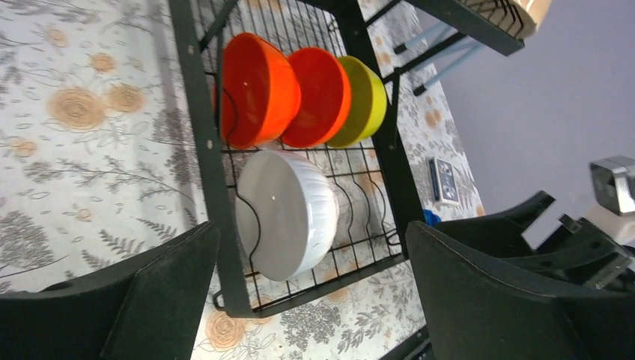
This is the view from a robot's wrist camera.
(1) Check whether the width of the white bowl at (x=283, y=184) is under 18 cm.
A: No
B: Yes
Solution: B
(2) Work out how far the white bowl at (x=283, y=184) is from the camera's viewpoint.
A: 27.1 cm
B: 13.0 cm
C: 3.0 cm
D: 6.3 cm
Solution: A
(3) How long is the white bowl at (x=283, y=184) from one end to the other?
A: 21.1 cm
B: 4.9 cm
C: 10.2 cm
D: 2.4 cm
Solution: C
